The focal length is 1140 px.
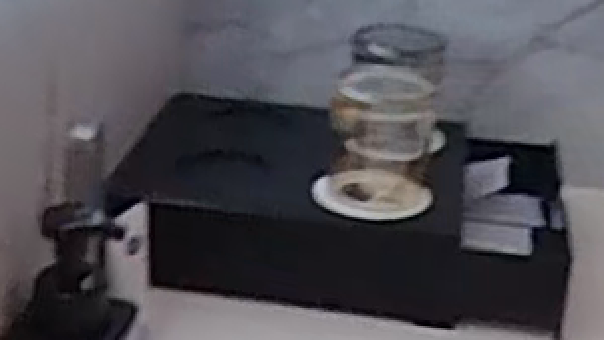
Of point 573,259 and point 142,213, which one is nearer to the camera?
point 142,213

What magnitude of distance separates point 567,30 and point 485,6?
3.13 inches

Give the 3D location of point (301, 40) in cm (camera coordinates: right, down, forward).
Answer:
(-0.1, -12.6, 110.7)

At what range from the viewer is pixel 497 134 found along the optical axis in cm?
108.1

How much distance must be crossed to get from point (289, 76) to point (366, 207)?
245 millimetres

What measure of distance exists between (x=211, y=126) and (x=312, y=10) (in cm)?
17.8

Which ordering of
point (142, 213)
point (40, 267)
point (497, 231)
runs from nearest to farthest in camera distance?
1. point (40, 267)
2. point (142, 213)
3. point (497, 231)

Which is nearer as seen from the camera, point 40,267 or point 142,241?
point 40,267

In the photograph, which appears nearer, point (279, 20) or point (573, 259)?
point (573, 259)

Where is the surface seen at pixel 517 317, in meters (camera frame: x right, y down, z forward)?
(0.161, 0.110, 0.866)

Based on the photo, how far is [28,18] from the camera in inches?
26.57

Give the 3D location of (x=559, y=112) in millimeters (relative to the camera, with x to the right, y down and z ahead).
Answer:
(239, -54, 1074)

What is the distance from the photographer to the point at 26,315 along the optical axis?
0.65 meters

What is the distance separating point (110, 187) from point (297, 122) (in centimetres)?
27.8

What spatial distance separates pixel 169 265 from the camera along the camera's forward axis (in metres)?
0.84

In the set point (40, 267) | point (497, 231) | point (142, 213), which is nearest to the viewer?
point (40, 267)

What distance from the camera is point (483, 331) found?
0.83m

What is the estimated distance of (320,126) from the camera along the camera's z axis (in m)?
1.02

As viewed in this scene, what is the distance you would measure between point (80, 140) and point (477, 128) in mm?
450

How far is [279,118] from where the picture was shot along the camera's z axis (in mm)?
1029

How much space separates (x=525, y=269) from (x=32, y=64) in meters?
0.39

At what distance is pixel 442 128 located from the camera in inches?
39.42

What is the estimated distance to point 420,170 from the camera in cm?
92.3
